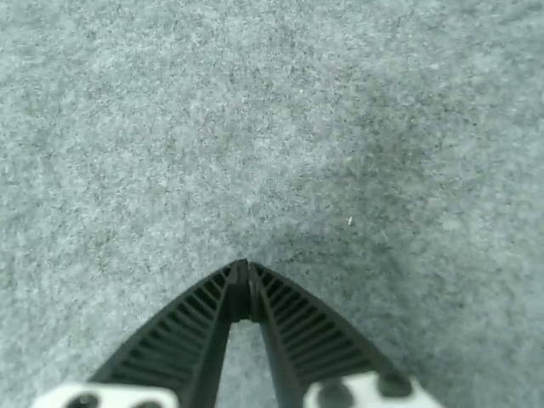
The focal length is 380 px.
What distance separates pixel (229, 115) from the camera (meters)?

about 0.186 m

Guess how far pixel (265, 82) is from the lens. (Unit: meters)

about 0.189 m

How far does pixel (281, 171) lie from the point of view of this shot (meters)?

about 0.174 m

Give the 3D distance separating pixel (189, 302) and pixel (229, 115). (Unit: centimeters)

about 10.4 cm

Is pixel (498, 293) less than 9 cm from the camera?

no

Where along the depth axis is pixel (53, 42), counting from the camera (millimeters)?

about 211 mm

